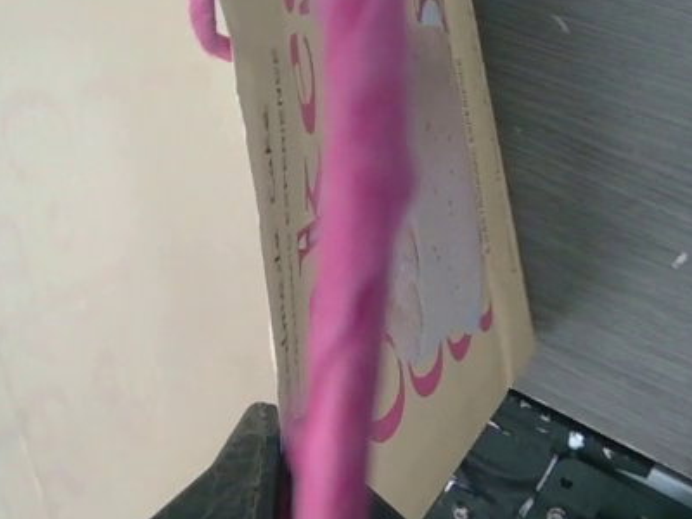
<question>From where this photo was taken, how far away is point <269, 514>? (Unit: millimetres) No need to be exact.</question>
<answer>85 millimetres</answer>
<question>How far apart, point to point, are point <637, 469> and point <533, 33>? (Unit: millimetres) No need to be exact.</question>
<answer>225 millimetres</answer>
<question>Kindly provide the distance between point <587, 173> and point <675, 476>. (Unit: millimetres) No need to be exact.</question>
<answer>159 millimetres</answer>
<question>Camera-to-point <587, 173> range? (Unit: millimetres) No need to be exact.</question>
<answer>375 millimetres</answer>
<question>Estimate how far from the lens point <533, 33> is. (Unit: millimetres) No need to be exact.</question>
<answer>375 millimetres</answer>
